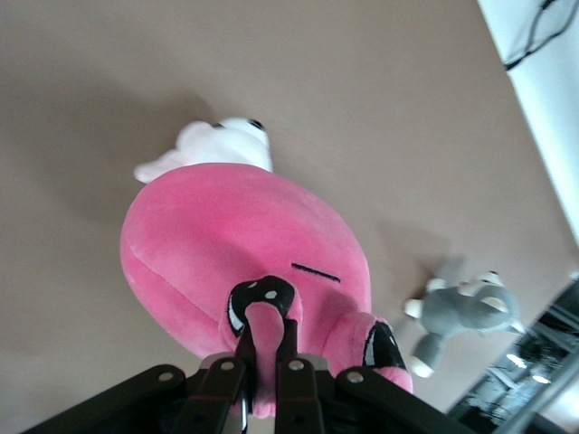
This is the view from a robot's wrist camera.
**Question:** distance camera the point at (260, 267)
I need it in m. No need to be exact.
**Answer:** 0.19 m, roughly.

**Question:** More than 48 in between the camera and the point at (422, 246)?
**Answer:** No.

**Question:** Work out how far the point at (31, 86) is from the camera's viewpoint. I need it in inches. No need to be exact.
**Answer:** About 15 in from the camera.

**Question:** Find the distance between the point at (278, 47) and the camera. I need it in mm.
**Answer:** It's roughly 460 mm from the lens.

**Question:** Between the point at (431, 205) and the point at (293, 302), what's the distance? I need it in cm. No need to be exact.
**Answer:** Close to 60 cm.

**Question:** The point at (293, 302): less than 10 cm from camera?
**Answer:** No.

